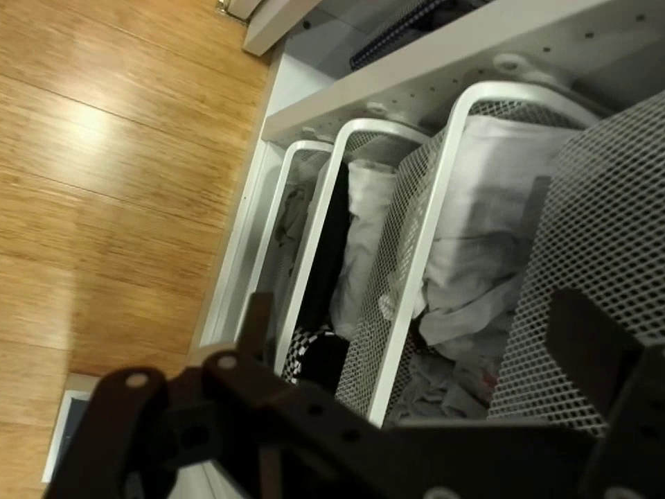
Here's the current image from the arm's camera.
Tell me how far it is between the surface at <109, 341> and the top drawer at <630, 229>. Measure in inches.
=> roughly 33.2 inches
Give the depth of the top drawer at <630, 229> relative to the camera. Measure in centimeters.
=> roughly 27.6 centimeters
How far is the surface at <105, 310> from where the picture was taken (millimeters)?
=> roughly 880 millimeters
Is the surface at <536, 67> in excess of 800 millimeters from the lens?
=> no
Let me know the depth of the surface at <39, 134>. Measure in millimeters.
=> roughly 809 millimeters
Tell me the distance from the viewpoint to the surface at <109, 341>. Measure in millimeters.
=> roughly 888 millimeters
